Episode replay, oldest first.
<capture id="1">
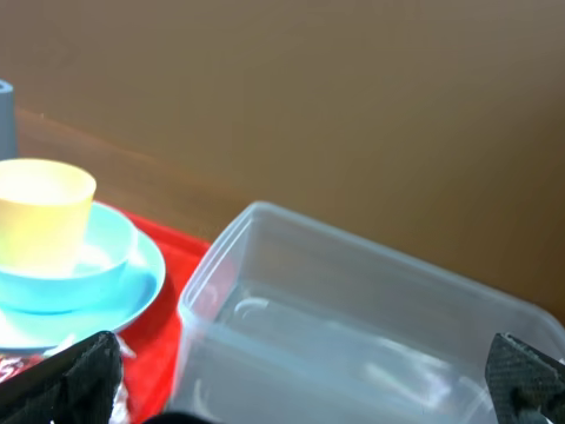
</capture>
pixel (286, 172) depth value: 61.5 cm
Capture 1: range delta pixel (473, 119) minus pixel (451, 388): 16.8 cm
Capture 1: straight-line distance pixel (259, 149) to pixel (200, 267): 37.4 cm
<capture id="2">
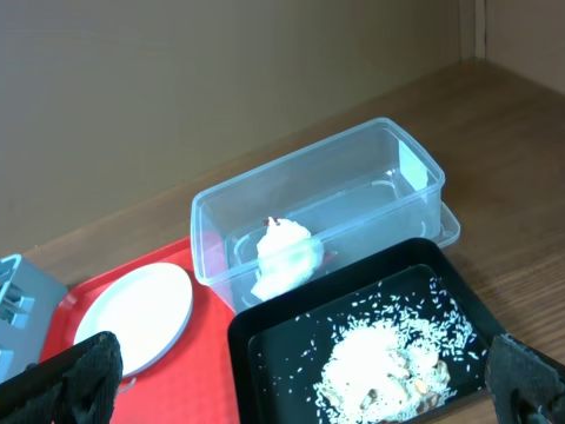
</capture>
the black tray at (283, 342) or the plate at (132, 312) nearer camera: the black tray
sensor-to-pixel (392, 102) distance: 77.2 cm
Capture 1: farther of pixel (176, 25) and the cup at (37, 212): pixel (176, 25)
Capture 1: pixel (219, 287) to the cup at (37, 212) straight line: 14.1 cm
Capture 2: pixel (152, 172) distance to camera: 80.4 cm
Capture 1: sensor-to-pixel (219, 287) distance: 31.1 cm
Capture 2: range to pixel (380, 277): 47.1 cm
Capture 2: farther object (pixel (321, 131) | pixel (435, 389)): pixel (321, 131)
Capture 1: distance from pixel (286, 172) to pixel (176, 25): 26.9 cm
